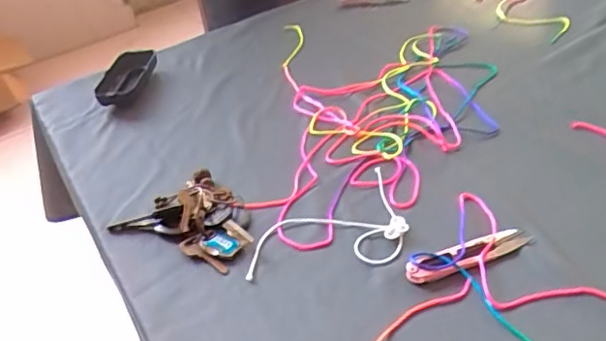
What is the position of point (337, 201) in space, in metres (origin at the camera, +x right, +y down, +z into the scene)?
(0.031, 0.029, 0.515)

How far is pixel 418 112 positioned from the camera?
614mm

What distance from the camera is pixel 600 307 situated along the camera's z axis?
394 mm

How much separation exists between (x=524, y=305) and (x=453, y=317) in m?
0.051

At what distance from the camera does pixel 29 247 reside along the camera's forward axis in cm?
168.0

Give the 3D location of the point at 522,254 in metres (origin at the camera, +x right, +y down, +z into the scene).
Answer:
(0.173, 0.066, 0.445)

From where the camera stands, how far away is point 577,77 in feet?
2.095

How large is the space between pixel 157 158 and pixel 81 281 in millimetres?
1310

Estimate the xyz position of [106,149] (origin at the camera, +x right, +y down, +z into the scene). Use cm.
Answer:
(-22.2, -2.3, 63.5)

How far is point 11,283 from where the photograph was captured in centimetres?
173.7

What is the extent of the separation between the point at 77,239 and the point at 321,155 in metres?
1.311

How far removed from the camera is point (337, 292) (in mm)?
436

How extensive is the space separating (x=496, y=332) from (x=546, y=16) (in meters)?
0.540

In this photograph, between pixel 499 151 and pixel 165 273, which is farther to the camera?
pixel 499 151

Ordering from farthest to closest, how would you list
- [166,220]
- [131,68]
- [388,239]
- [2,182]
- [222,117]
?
1. [2,182]
2. [131,68]
3. [222,117]
4. [166,220]
5. [388,239]

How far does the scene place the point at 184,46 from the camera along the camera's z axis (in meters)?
0.892

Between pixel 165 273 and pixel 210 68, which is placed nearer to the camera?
pixel 165 273

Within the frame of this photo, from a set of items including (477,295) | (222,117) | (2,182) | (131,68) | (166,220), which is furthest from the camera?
(2,182)

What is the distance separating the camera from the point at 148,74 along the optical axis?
2.456ft

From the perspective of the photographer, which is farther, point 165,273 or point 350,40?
point 350,40

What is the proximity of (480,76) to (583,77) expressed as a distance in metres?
0.111

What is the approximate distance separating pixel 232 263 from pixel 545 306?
24.0cm

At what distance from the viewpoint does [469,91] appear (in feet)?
2.099
